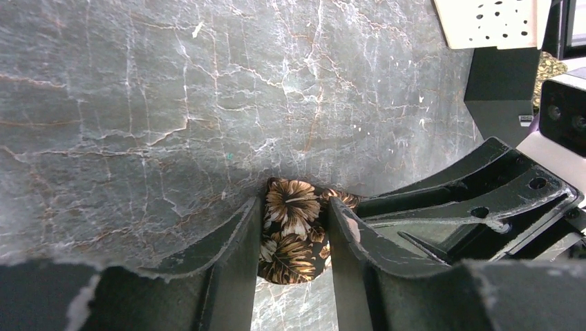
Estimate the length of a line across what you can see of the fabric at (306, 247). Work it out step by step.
Actual span ~ 4.6 cm
Endpoints: (302, 282), (314, 186)
Apparent span = sqrt((314 - 302)**2 + (282 - 186)**2) = 97 px
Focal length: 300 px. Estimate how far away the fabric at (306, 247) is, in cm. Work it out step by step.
Depth = focal length * actual span / apparent span = 300 * 4.6 / 97 = 14.2 cm
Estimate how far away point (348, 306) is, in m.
0.084
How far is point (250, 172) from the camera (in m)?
0.151
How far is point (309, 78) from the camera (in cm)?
17.5
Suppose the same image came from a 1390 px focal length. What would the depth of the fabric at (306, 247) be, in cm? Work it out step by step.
Depth = focal length * actual span / apparent span = 1390 * 4.6 / 97 = 65.9 cm
